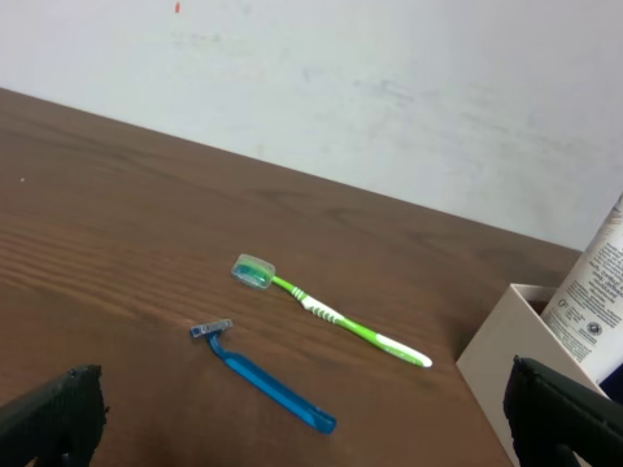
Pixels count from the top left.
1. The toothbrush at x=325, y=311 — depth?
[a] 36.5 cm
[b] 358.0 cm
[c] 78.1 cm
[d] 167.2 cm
a
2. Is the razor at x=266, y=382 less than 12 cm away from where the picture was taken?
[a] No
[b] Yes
a
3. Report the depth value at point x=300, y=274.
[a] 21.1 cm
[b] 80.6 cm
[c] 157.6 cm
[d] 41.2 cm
d
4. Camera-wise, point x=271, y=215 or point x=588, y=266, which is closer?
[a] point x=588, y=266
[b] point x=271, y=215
a
